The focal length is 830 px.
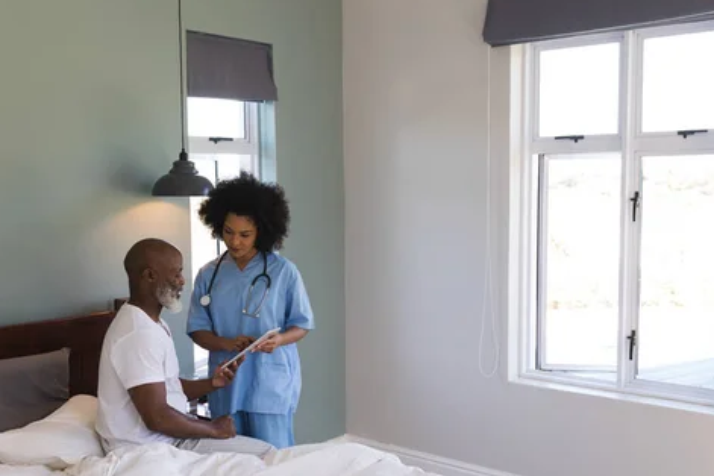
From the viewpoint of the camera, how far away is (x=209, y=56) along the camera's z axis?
3778 millimetres

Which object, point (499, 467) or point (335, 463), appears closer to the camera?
point (335, 463)

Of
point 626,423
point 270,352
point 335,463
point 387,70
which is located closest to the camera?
point 335,463

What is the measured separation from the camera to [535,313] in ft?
13.5

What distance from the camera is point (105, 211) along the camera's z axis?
3.36 m

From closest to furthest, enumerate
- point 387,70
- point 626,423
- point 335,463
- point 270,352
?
point 335,463
point 270,352
point 626,423
point 387,70

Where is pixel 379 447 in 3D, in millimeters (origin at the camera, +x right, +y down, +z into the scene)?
(124, 1143, 4494)

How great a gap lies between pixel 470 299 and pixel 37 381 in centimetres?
210

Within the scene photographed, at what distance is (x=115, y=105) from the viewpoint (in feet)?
11.2

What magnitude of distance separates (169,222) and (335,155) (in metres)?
1.17

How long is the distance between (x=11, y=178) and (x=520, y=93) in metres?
2.30

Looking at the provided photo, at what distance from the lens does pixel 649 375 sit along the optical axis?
3.76 m

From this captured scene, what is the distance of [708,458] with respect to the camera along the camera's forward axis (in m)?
3.45

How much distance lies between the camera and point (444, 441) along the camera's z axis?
167 inches

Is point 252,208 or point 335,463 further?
point 252,208

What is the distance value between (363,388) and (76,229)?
193cm

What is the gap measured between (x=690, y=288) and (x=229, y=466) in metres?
2.30

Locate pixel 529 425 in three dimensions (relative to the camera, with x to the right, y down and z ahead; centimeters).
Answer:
(82, 89, 396)

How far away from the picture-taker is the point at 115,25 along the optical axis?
3395mm

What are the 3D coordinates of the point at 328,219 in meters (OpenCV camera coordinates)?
(-0.15, -0.10, 4.44)

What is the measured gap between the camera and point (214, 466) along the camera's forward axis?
2.30m

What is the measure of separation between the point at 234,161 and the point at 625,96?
1846mm

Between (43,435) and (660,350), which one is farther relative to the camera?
(660,350)
